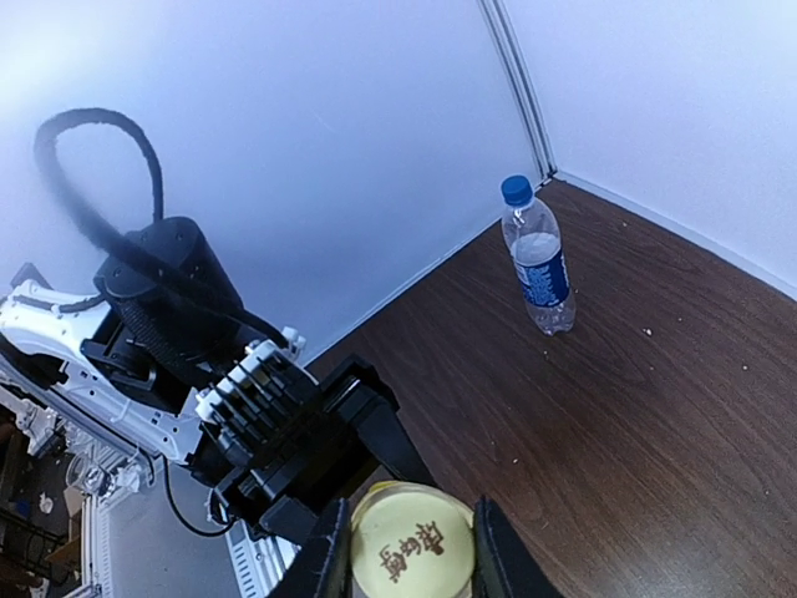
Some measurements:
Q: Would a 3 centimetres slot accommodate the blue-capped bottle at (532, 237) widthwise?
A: No
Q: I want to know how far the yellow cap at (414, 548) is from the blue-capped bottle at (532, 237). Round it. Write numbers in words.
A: Forty centimetres
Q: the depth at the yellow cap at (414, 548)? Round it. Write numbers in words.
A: Eight centimetres
